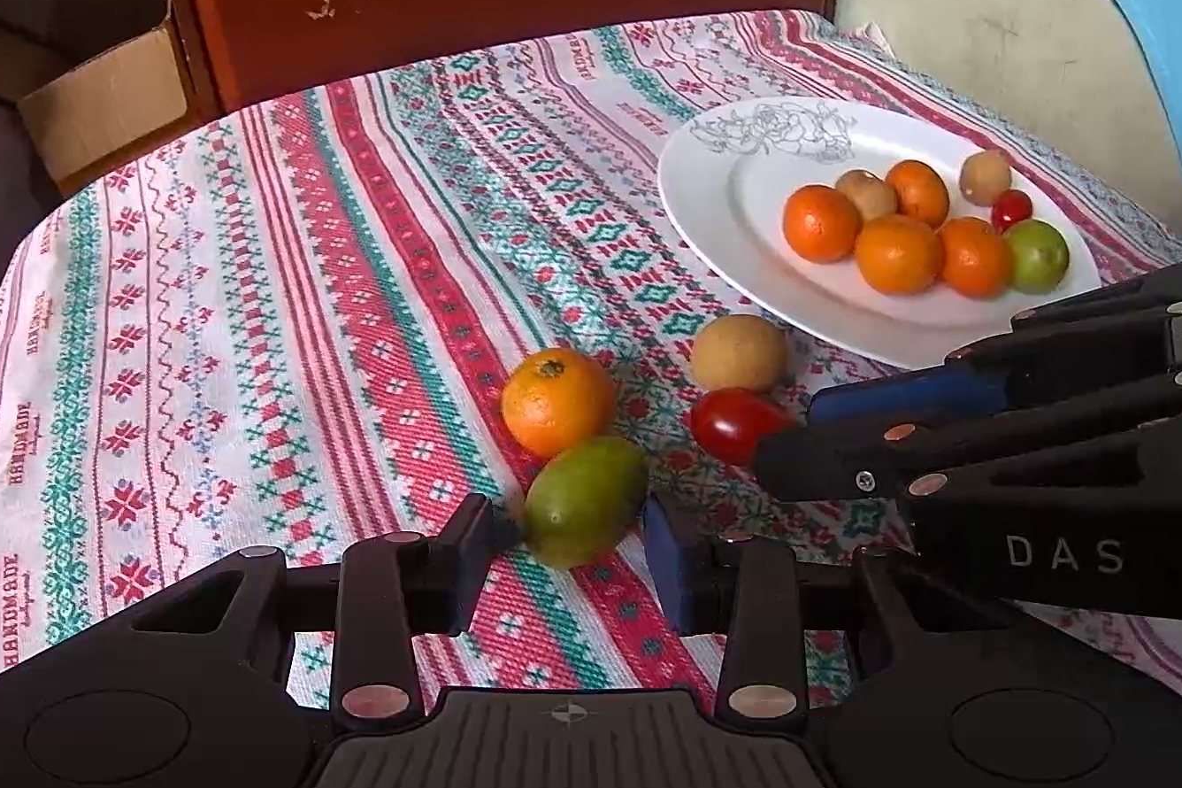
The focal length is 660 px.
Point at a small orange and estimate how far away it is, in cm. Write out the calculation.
Pixel: (557, 400)
Edges: (506, 422), (608, 374)
Size in the image = sqrt((608 - 506)^2 + (422 - 374)^2) = 113 px
Physical size ≈ 3.2 cm
Distance = focal length * physical size / size in the image = 660 * 3.2 / 113 = 18.7 cm
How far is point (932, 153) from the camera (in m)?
0.310
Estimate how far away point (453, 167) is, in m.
0.304
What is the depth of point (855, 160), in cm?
31.0
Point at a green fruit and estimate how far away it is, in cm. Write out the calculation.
Pixel: (587, 496)
Edges: (545, 564), (620, 438)
Size in the image = sqrt((620 - 545)^2 + (564 - 438)^2) = 147 px
Physical size ≈ 3.7 cm
Distance = focal length * physical size / size in the image = 660 * 3.7 / 147 = 16.6 cm
